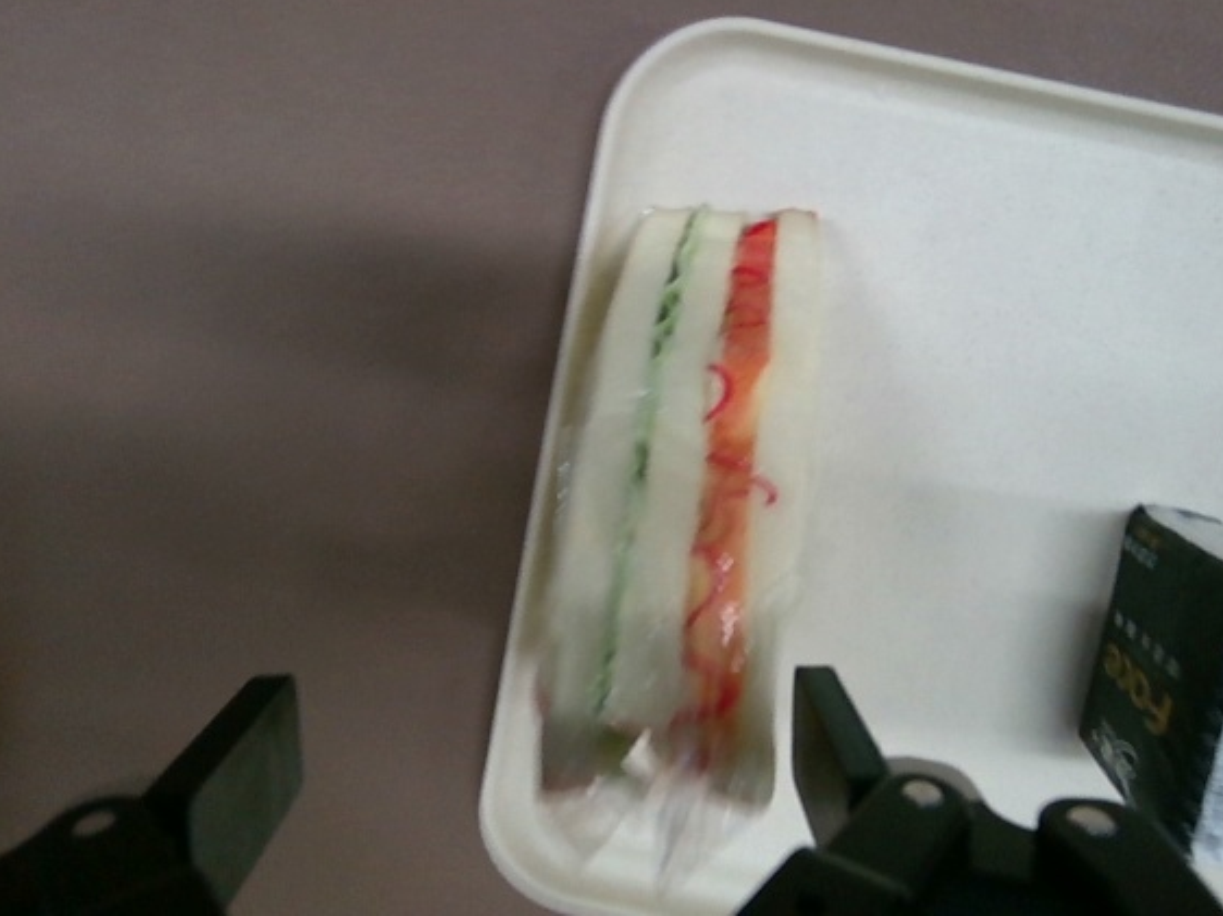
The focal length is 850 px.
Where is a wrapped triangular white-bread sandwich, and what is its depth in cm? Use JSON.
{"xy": [677, 523], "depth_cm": 17.4}
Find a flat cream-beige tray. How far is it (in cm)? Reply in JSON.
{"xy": [982, 286], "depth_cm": 24.0}
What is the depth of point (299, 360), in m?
0.25
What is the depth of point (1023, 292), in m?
0.24
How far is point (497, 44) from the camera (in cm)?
23.5
